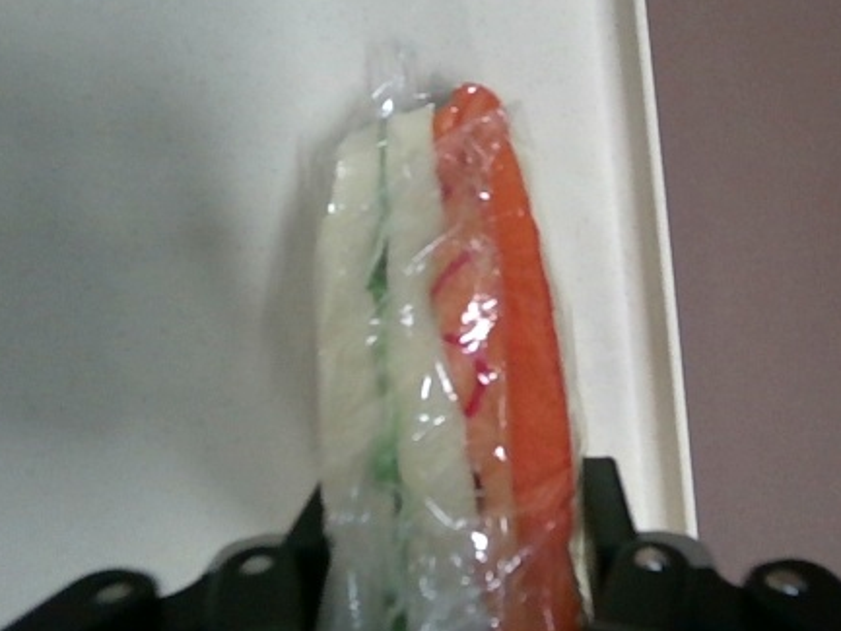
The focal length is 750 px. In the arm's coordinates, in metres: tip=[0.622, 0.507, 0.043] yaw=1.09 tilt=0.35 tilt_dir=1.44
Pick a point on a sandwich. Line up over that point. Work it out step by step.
Sandwich: at (451, 406)
Where the gripper would land: (480, 488)
Error right in the image ≈ -0.009 m
Error up in the image ≈ 0.022 m
Image right, in the arm's axes = (cos(yaw), sin(yaw)) = (cos(1.09), sin(1.09)) = (0.462, 0.887)
Image up, in the arm's axes = (-sin(yaw), cos(yaw)) = (-0.887, 0.462)
Move = error right × image right + error up × image up = -0.009 × (0.462, 0.887) + 0.022 × (-0.887, 0.462) = (-0.024, 0.002) m
Goal = tip + move = (0.622, 0.507) + (-0.024, 0.002) = (0.598, 0.509) m
Length of the move = √((-0.024)² + 0.002²) = 0.024 m
Already lined up (within 0.02 m)? 0.024 ≥ 0.02, so no
